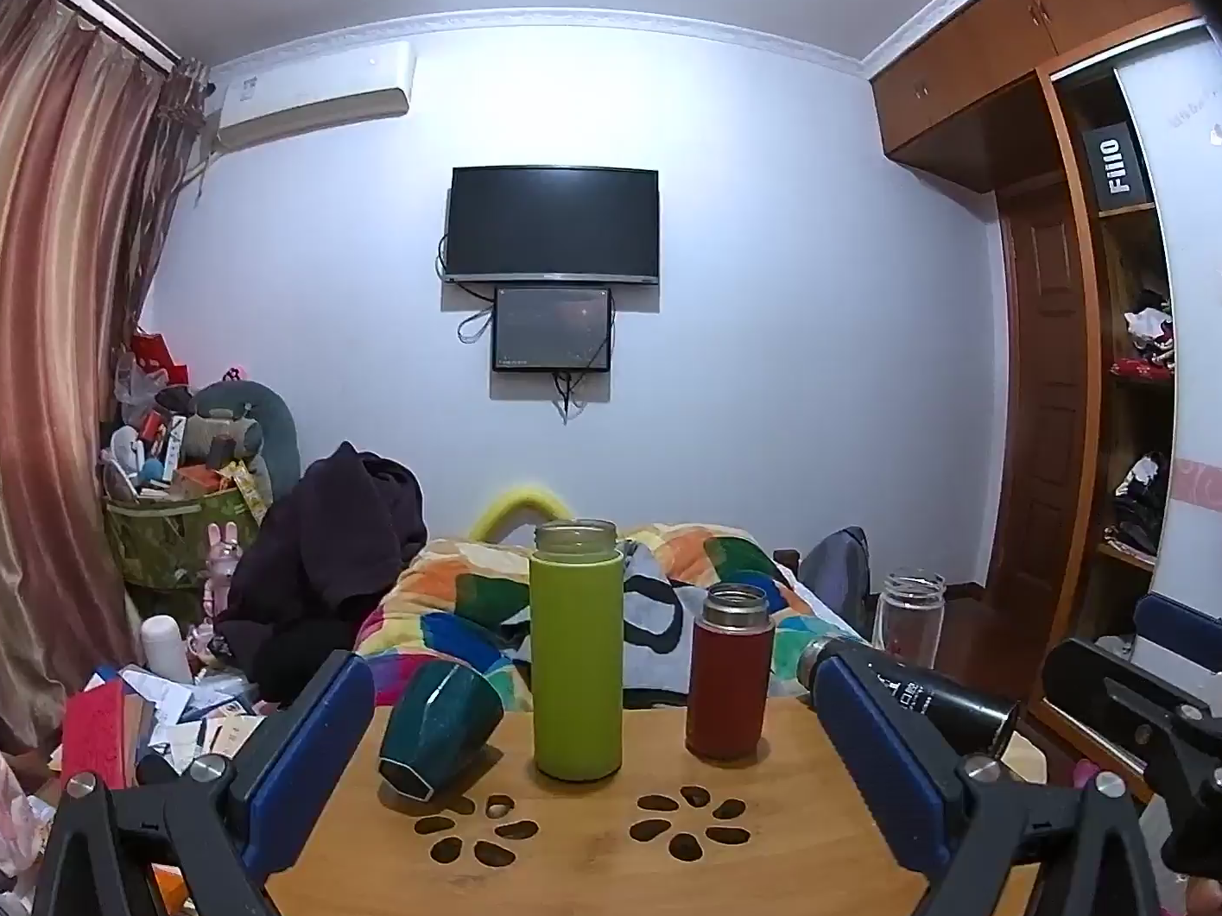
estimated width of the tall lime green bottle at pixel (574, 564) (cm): 6.0
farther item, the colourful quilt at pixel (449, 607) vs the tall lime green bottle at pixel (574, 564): colourful quilt
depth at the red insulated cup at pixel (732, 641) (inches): 14.1
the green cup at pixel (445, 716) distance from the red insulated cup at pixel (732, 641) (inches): 8.1
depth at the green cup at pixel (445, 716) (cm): 32.7
